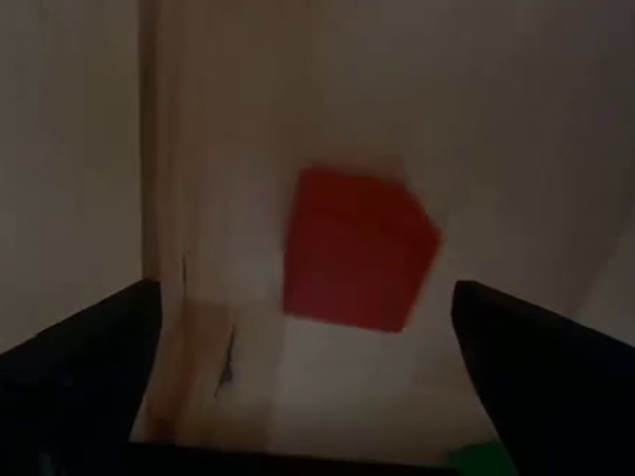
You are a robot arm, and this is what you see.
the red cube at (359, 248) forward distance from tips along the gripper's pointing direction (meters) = 0.006
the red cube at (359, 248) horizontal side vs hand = right
